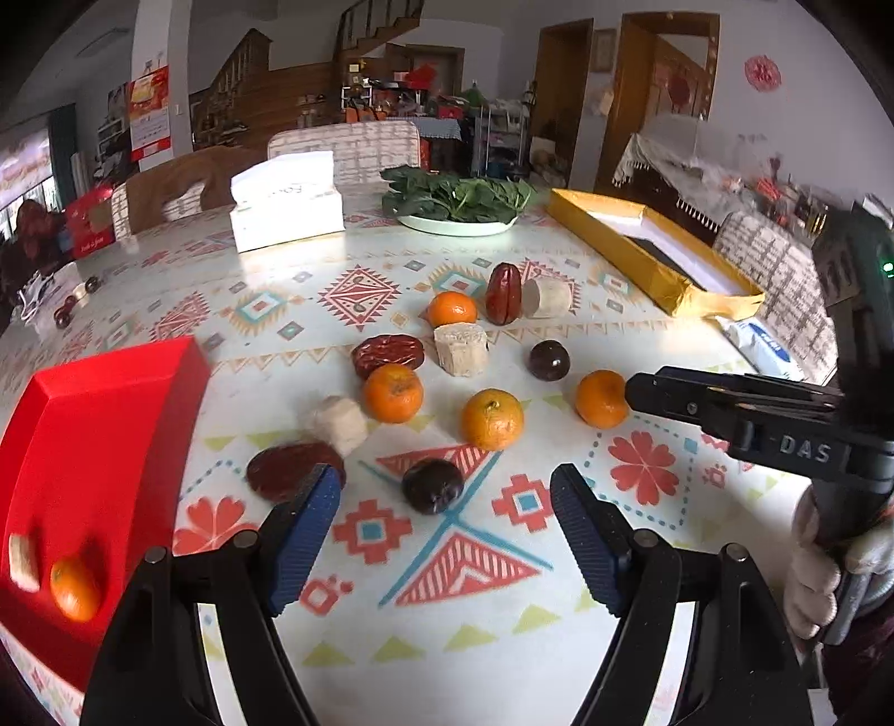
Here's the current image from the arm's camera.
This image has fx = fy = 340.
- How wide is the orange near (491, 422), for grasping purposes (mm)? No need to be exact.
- 32 millimetres.
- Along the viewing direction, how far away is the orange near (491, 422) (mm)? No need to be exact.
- 168 millimetres.
